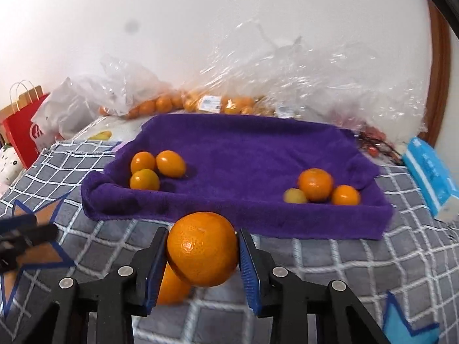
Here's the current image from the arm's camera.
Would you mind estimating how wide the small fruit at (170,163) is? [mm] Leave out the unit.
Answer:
35
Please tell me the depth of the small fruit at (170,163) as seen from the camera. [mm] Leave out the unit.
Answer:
241
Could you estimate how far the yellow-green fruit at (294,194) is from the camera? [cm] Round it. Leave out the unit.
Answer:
20
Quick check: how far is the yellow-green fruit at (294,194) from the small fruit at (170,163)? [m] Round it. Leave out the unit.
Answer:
0.15
